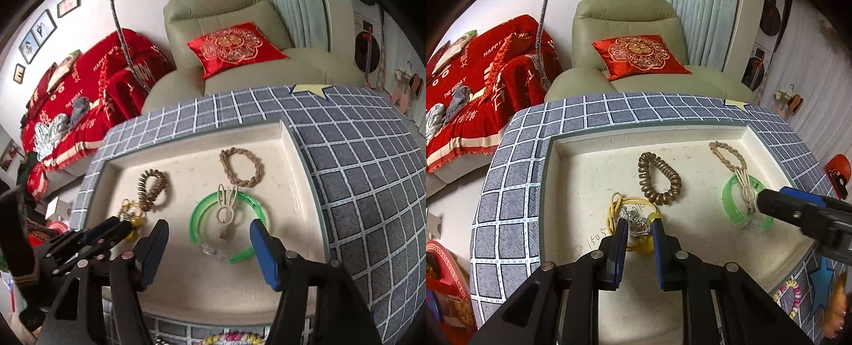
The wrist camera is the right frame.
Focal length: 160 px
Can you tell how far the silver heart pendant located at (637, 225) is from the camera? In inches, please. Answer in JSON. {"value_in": 5.3}
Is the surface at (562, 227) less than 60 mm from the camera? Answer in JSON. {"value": false}
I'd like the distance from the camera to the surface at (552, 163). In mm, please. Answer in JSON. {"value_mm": 151}
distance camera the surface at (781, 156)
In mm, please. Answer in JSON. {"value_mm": 239}
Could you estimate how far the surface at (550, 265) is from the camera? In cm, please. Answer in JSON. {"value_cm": 6.5}
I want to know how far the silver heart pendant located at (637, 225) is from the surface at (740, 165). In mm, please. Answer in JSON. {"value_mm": 168}
